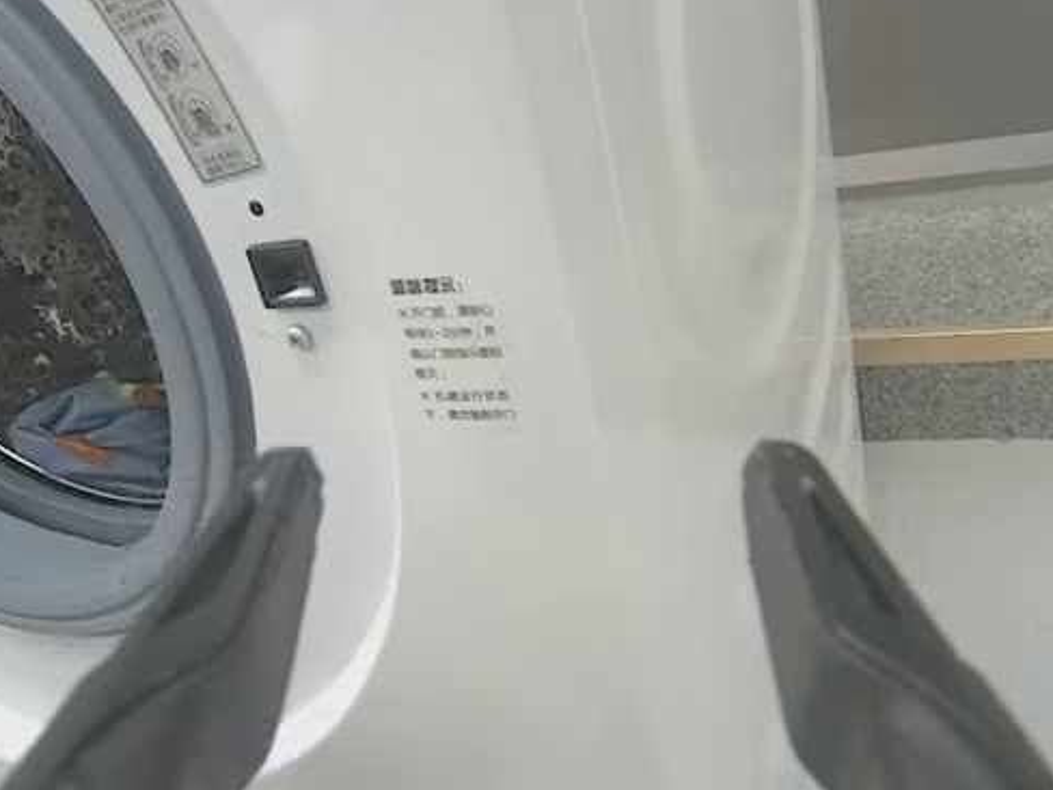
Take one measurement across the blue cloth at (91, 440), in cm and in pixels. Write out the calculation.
Physical size ≈ 5.6 cm
Endpoints: (83, 483), (105, 375)
Apparent size = √((105 - 83)² + (483 - 375)²) = 110 px
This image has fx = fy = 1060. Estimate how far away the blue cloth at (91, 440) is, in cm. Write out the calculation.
Depth = focal length × physical size / apparent size = 1060 × 5.6 / 110 = 54.0 cm
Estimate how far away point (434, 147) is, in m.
0.281
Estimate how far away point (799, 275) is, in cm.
58.6
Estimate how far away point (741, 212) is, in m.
0.465
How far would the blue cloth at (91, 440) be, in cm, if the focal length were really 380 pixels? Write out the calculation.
Depth = focal length × physical size / apparent size = 380 × 5.6 / 110 = 19.3 cm
